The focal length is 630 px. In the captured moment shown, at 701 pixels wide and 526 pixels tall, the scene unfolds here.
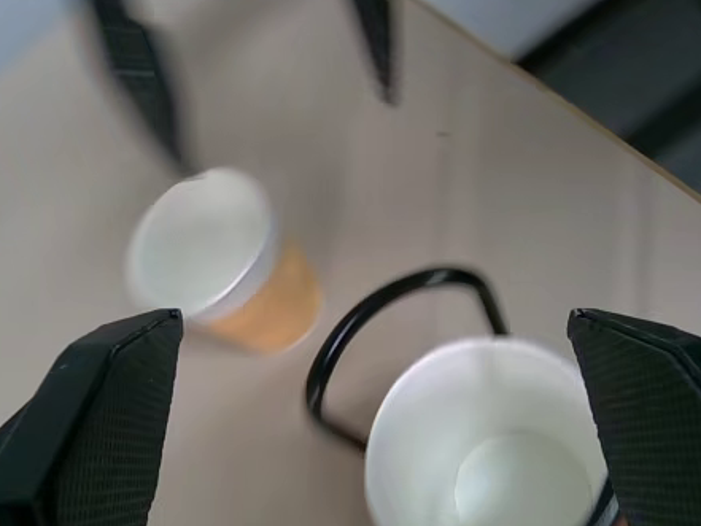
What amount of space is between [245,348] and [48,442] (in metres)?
0.276

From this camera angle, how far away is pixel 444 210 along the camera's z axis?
12.95 inches

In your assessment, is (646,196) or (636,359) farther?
(646,196)

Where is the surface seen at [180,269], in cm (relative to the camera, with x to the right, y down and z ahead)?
(-7.5, 0.3, 27.2)

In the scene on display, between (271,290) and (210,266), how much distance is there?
32mm

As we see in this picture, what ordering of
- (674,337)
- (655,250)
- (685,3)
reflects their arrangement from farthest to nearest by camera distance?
(685,3) > (655,250) > (674,337)

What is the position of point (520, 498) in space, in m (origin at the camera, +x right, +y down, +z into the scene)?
(0.064, 0.090, 0.240)

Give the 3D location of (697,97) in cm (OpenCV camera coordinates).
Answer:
(51.7, -24.7, 97.6)

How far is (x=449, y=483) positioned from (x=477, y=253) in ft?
0.382

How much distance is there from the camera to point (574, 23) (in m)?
1.069

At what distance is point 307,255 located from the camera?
0.346 metres

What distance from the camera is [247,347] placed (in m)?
0.325

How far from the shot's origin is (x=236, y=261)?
10.41 inches

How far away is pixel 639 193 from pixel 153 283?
0.738 ft

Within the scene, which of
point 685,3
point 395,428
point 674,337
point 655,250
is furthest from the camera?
point 685,3

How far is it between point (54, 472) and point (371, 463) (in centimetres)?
14.5

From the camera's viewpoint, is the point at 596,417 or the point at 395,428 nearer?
the point at 596,417

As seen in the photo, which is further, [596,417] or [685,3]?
[685,3]

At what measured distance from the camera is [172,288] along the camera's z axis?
0.269 metres

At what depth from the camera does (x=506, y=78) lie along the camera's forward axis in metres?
0.350

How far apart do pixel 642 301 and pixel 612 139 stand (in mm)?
85

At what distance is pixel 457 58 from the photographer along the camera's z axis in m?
0.366

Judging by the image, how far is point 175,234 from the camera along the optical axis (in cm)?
28.0
